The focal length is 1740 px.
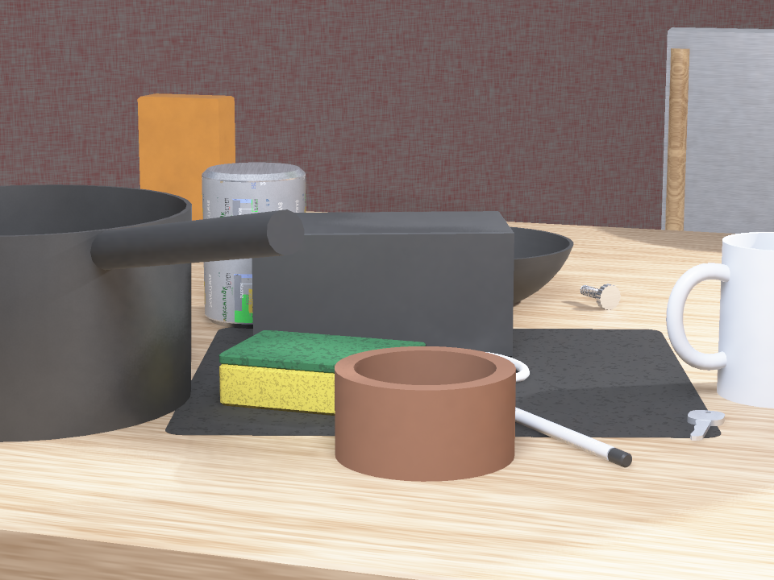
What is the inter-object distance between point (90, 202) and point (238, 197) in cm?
12.5

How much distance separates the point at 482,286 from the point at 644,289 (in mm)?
271

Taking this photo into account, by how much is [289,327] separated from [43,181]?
3.577 metres

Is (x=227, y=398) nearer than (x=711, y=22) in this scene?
Yes

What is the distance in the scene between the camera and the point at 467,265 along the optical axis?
113.2cm

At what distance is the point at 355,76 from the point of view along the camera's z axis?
4.878 m

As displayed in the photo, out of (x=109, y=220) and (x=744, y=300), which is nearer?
(x=744, y=300)

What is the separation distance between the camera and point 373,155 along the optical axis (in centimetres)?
494.2

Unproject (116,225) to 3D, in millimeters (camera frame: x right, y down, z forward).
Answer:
(-174, -41, 1116)

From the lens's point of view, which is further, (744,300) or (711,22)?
(711,22)

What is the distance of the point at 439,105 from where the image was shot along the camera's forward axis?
499.1cm

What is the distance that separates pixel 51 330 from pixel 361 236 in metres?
0.251

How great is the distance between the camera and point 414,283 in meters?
1.133

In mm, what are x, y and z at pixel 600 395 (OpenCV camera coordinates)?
(129, 64, 1050)

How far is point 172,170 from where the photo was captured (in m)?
2.934

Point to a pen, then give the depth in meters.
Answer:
[573,438], 0.940 meters

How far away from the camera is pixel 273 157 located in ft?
15.843

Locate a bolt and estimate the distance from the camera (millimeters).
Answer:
(603, 296), 1286 millimeters

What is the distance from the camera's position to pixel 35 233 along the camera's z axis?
1125 millimetres
